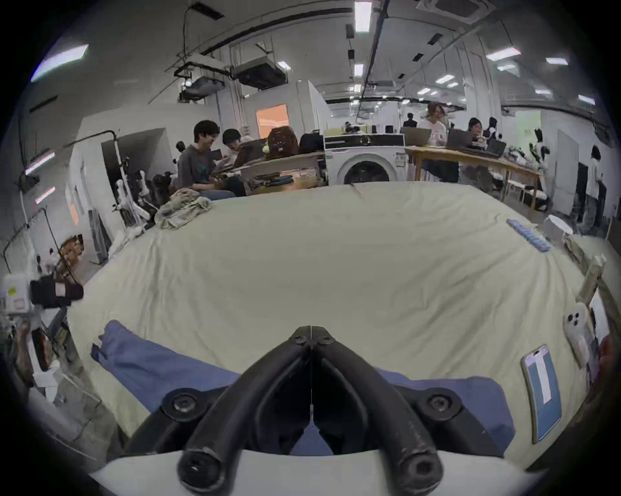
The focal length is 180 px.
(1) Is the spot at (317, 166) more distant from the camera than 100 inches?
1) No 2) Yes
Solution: 1) No
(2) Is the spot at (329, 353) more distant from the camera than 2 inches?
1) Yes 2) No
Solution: 1) Yes
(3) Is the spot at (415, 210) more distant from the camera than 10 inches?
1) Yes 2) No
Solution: 1) Yes
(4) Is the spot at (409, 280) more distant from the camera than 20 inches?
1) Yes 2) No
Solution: 2) No
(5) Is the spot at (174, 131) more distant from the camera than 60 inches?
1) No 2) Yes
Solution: 2) Yes
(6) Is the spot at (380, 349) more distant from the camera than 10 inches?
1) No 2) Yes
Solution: 1) No
